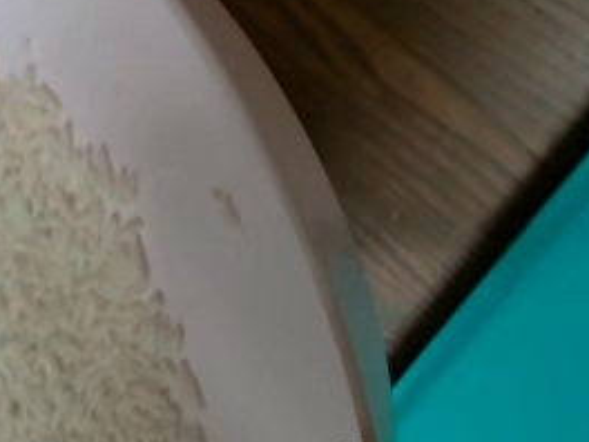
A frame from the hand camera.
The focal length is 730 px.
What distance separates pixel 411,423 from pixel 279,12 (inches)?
approximately 5.7 inches

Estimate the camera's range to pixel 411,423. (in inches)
approximately 9.9 inches

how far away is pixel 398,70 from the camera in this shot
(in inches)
approximately 8.3 inches

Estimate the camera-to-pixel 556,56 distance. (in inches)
approximately 7.8 inches

